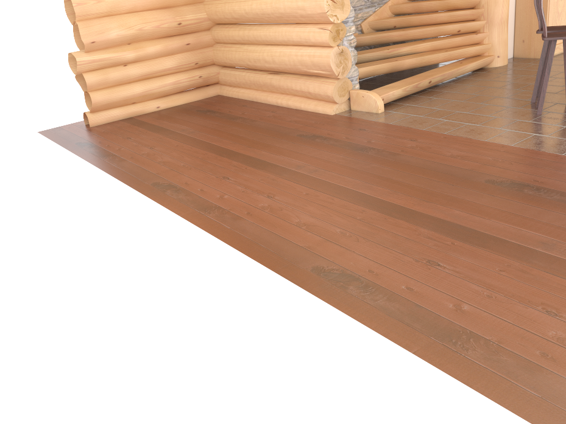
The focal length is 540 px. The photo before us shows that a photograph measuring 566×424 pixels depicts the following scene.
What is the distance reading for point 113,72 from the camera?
8497mm

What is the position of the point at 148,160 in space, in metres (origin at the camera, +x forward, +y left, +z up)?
(6.47, 1.61, 0.62)

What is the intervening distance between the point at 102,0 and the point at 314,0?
3405 millimetres

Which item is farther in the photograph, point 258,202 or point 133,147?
point 133,147

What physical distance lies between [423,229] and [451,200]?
0.56m

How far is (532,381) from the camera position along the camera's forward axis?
8.06 feet

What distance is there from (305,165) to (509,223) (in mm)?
2295

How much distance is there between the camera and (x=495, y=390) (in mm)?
2438

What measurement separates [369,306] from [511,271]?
93 cm

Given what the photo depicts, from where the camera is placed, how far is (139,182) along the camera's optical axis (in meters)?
5.77

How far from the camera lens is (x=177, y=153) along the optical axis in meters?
6.58

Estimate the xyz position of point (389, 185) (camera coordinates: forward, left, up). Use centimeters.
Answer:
(481, -95, 24)

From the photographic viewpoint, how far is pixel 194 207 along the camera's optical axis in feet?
16.1

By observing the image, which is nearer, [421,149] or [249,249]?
[249,249]

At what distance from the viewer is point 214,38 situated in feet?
30.3

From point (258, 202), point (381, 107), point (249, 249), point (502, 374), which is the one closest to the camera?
point (502, 374)

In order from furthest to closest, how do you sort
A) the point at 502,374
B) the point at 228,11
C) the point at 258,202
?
the point at 228,11 → the point at 258,202 → the point at 502,374

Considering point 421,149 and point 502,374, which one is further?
point 421,149

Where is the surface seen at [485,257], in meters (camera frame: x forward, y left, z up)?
(3.48, -1.32, -0.30)

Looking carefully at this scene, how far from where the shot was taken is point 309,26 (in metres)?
7.25

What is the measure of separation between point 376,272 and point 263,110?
200 inches

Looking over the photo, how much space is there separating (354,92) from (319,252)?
158 inches

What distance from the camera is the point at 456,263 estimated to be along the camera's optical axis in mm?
3462
